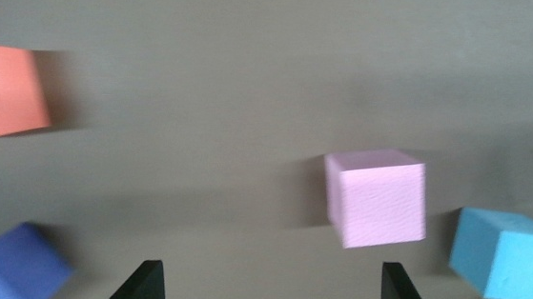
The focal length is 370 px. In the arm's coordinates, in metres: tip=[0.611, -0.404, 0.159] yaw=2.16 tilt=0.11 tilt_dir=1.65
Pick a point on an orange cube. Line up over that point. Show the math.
Orange cube: pixel (14, 89)
Where the gripper would land: (266, 187)
Error right in the image ≈ -0.177 m
Error up in the image ≈ 0.088 m
Image right, in the arm's axes = (cos(yaw), sin(yaw)) = (cos(2.16), sin(2.16)) = (-0.556, 0.831)
Image up, in the arm's axes = (-sin(yaw), cos(yaw)) = (-0.831, -0.556)
Move = error right × image right + error up × image up = -0.177 × (-0.556, 0.831) + 0.088 × (-0.831, -0.556) = (0.025, -0.196) m
Goal = tip + move = (0.611, -0.404) + (0.025, -0.196) = (0.636, -0.600) m
Length of the move = √(0.025² + (-0.196)²) = 0.198 m
Already lined up (within 0.02 m)? 0.198 ≥ 0.02, so no
